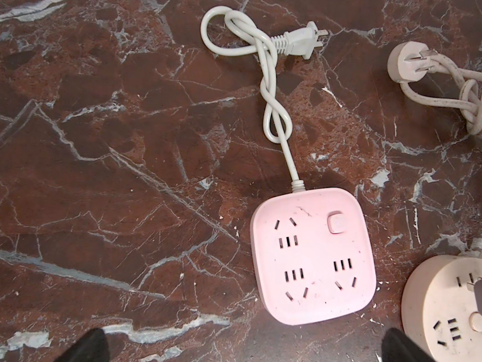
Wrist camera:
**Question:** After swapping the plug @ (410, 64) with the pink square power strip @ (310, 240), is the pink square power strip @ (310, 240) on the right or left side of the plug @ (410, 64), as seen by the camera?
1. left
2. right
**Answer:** 2

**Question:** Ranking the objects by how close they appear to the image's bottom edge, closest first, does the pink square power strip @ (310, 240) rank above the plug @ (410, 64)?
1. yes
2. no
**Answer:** 1

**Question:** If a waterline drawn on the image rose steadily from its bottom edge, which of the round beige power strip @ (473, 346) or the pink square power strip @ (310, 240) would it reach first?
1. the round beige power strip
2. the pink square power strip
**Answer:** 1

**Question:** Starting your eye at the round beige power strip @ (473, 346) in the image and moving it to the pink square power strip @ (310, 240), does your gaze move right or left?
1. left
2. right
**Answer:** 1

